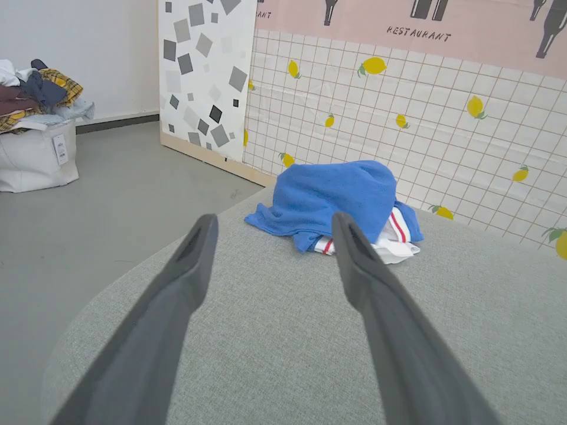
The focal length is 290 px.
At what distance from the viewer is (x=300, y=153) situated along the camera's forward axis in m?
1.136

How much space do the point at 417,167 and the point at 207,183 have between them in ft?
2.747

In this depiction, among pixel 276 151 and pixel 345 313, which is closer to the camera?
pixel 345 313

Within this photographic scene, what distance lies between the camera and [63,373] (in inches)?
8.40

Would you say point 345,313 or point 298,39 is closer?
point 345,313

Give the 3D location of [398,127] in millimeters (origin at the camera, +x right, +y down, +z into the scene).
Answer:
(368, -273, 935)

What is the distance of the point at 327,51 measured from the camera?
0.939 m

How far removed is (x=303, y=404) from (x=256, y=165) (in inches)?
43.96

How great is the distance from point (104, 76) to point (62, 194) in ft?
2.667

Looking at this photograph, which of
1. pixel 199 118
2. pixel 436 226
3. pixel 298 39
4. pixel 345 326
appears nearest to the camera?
pixel 345 326

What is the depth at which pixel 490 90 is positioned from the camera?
79.1cm

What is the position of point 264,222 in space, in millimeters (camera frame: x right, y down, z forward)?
(-27, 14, 397)

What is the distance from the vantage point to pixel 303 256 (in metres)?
0.352

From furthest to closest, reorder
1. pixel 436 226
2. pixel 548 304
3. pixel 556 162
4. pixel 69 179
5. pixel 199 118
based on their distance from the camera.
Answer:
pixel 199 118, pixel 69 179, pixel 556 162, pixel 436 226, pixel 548 304

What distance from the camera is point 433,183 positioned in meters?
0.951

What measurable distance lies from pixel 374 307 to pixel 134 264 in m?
0.878

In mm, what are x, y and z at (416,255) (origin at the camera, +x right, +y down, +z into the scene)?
(169, 55, 378)

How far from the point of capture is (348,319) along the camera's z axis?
11.09 inches

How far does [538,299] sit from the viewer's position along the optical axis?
1.105 ft

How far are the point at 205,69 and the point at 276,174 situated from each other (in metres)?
0.544

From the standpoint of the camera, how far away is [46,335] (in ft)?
1.975

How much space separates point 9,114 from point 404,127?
1.281 meters

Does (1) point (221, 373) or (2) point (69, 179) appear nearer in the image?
(1) point (221, 373)
